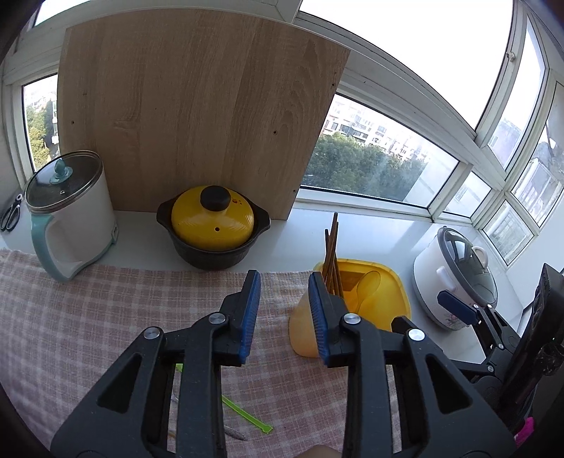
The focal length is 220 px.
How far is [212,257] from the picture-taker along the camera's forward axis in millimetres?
317

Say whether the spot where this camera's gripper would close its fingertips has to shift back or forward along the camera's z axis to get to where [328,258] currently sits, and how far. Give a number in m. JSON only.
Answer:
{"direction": "forward", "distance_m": 0.127}

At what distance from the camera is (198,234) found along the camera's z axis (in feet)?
1.02

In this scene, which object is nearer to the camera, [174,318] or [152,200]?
[174,318]

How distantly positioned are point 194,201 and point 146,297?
0.18 m

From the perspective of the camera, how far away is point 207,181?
0.41 metres

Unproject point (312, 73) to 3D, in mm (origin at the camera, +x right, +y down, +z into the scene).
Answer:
(53, -266, 318)

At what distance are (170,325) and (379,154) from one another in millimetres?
679

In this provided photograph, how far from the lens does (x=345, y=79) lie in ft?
1.17

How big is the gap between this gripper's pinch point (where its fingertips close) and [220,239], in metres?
0.21

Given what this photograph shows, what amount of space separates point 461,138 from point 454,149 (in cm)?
5.7

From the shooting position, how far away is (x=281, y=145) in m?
0.40

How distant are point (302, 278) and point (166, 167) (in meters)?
0.34

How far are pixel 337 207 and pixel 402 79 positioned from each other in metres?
0.41

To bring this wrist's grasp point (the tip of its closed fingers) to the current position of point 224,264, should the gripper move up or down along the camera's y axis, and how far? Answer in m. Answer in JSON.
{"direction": "down", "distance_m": 0.034}

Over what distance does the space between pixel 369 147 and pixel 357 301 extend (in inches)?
17.69

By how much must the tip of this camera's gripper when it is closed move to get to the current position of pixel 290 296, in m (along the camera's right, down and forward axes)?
(0.014, 0.099, 0.249)

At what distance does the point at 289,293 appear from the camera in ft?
1.26

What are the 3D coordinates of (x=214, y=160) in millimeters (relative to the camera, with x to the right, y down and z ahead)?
(-131, -119, 389)

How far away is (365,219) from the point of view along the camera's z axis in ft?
2.18

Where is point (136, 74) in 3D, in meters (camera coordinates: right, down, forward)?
(-0.240, -0.246, 0.233)

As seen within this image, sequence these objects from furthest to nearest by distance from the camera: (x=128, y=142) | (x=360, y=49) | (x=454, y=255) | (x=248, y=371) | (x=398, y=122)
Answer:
(x=398, y=122), (x=454, y=255), (x=360, y=49), (x=128, y=142), (x=248, y=371)

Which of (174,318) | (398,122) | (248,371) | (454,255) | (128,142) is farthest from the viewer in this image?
(398,122)

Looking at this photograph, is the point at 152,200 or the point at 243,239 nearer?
the point at 243,239

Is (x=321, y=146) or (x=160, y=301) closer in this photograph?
(x=160, y=301)

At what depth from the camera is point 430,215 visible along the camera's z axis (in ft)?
2.83

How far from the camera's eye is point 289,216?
55.4cm
